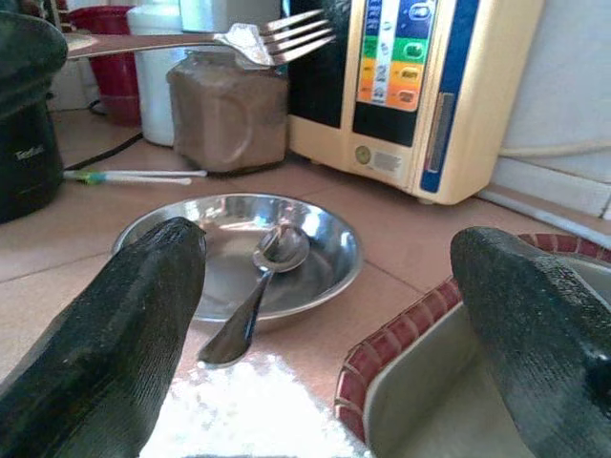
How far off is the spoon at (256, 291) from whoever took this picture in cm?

roughly 22.7 centimeters

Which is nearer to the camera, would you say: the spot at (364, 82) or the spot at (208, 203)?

the spot at (208, 203)

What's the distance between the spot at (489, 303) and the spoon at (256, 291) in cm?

roughly 16.2 centimeters

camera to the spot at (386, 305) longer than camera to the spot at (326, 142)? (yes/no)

no

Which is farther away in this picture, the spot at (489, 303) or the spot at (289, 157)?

the spot at (289, 157)

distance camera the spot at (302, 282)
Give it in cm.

roughly 25.8 centimeters

